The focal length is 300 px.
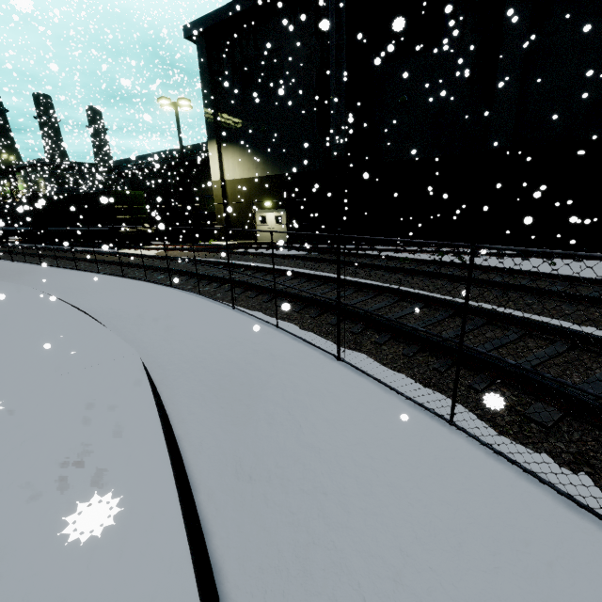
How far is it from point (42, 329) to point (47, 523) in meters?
5.74

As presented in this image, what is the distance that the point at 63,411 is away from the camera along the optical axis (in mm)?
3773

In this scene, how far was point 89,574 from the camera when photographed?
2.04 meters

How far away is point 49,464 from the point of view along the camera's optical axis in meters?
2.97

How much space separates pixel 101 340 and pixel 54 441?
3.04m

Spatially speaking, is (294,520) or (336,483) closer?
(294,520)

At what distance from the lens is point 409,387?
4285mm

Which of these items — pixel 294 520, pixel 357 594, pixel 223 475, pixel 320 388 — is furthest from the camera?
pixel 320 388

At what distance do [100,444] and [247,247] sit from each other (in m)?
15.9

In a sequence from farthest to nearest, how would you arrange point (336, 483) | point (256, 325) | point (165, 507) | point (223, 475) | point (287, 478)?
point (256, 325), point (223, 475), point (287, 478), point (336, 483), point (165, 507)

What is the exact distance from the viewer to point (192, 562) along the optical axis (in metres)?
2.12

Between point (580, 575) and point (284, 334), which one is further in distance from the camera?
point (284, 334)

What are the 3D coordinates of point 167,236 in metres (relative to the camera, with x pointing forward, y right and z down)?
(28.33, -12.53, -6.06)

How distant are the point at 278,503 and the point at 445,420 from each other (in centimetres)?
209

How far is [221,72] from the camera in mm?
22750

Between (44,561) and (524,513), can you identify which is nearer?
(44,561)

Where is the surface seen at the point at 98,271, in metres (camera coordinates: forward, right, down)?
(13.86, -9.33, -1.36)

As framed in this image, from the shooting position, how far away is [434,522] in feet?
8.04

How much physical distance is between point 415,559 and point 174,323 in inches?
255

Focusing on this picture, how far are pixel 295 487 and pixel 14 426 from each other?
340cm

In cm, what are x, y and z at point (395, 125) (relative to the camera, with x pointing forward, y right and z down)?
(1784, 560, -1040)

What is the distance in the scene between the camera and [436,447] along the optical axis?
321cm

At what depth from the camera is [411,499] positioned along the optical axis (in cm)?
266
